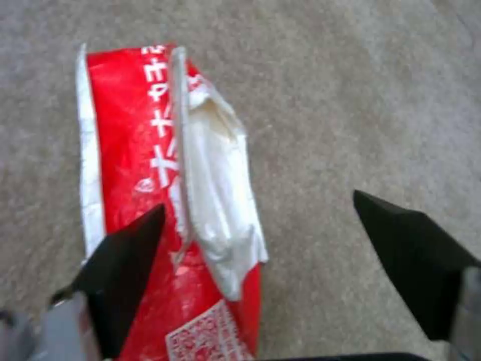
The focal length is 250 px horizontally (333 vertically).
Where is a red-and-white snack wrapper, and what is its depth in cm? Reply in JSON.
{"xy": [163, 139], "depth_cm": 14.4}
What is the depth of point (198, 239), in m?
0.12
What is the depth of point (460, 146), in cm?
25.0
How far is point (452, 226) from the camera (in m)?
0.20
